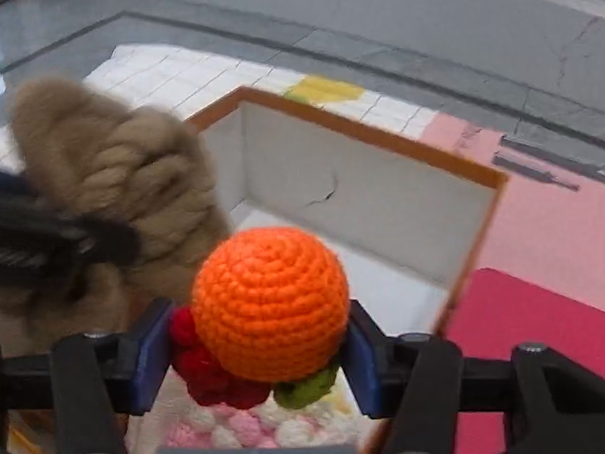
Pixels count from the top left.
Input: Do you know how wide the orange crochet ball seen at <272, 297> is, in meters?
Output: 0.035 meters
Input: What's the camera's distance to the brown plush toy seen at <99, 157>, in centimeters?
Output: 22.2 centimeters
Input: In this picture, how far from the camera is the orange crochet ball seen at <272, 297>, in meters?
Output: 0.112 meters
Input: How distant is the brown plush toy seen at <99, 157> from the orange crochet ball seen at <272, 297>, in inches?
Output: 5.3 inches
